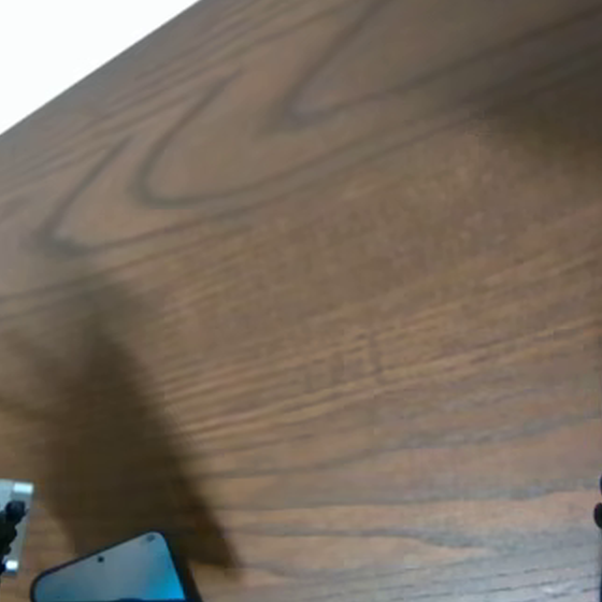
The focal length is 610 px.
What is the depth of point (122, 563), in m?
0.326
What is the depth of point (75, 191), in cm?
42.3
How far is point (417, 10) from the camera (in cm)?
31.4
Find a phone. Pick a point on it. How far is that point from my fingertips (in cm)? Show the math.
Where the fingertips would meet: at (277, 526), depth ≈ 9.5 cm
Phone: at (120, 597), depth ≈ 30.8 cm
Forward = object depth − fingertip depth = 30.8 − 9.5 = 21.3 cm
Right of the fingertips ≈ -8.0 cm
Down from the fingertips ≈ 11.5 cm
Total distance = √(forward² + right² + down²) = √(21.3² + (-8.0)² + 11.5²) = 25.5 cm
